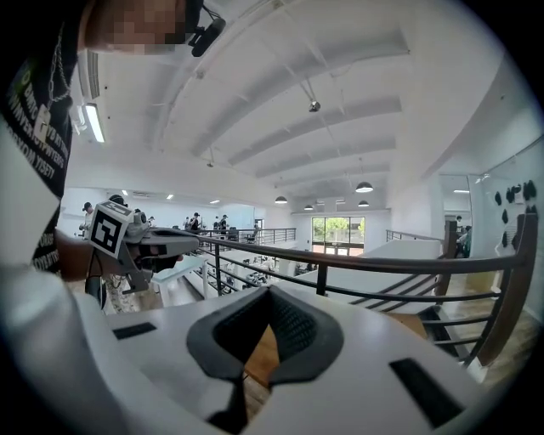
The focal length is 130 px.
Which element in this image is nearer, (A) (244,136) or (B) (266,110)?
(B) (266,110)

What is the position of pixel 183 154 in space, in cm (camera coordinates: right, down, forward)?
(-283.8, -213.5, 335.7)

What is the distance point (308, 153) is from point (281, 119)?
5.836 ft

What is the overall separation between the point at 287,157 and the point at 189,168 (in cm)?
345.9

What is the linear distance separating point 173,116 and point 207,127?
2.956ft

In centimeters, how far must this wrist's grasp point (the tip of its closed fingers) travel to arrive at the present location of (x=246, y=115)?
309.5

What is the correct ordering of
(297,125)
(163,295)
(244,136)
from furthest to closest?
(244,136) → (297,125) → (163,295)

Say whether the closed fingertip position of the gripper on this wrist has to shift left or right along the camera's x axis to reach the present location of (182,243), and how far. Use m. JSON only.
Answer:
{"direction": "left", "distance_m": 0.152}

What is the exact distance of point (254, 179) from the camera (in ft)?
18.073

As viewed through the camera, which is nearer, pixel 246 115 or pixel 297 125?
pixel 246 115

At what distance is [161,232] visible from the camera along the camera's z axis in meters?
0.210

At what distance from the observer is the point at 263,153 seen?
161.36 inches

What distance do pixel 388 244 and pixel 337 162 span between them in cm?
376.3

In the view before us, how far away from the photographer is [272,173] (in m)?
5.125

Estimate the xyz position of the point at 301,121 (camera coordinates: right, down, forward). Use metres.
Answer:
(0.727, -2.442, 2.665)

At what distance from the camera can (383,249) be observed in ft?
5.073

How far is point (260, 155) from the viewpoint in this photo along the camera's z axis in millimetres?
4181

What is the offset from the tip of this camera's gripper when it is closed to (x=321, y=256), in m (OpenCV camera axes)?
(0.329, 0.176, 0.677)

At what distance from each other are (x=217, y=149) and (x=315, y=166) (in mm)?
3678

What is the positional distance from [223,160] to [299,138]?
2.817 meters

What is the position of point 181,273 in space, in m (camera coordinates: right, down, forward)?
(-0.902, 0.532, 1.073)

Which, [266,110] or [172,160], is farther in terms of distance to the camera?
[172,160]

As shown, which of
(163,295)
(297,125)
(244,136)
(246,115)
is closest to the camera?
(163,295)

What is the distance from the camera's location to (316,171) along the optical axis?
16.595ft

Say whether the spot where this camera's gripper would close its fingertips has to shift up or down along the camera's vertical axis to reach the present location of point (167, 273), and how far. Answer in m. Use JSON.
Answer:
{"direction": "down", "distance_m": 0.442}

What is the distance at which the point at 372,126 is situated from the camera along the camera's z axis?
2286 mm

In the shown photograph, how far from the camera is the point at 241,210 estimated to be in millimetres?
5661
